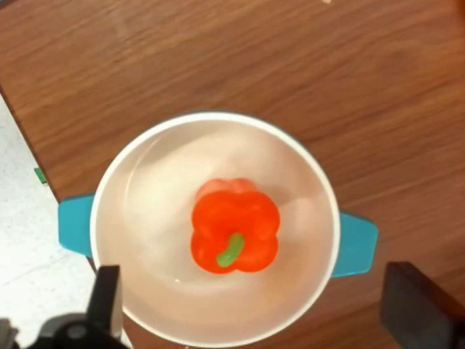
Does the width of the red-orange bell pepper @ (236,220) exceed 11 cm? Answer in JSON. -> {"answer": false}
